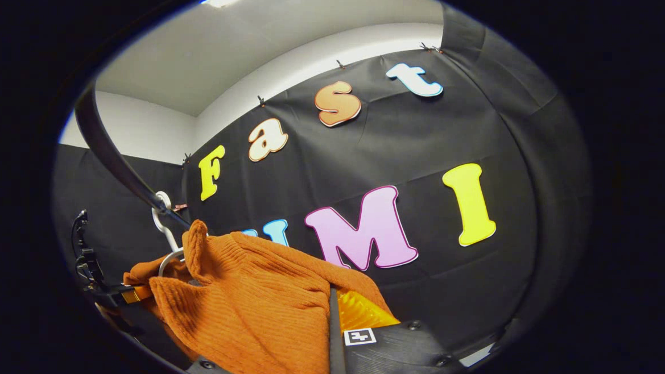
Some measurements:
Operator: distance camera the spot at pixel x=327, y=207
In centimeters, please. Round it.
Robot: The spot at pixel x=327, y=207 has a depth from the camera of 65 cm.
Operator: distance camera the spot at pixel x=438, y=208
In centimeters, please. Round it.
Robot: The spot at pixel x=438, y=208 has a depth from the camera of 51 cm.
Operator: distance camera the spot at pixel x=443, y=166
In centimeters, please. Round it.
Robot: The spot at pixel x=443, y=166 has a depth from the camera of 54 cm.
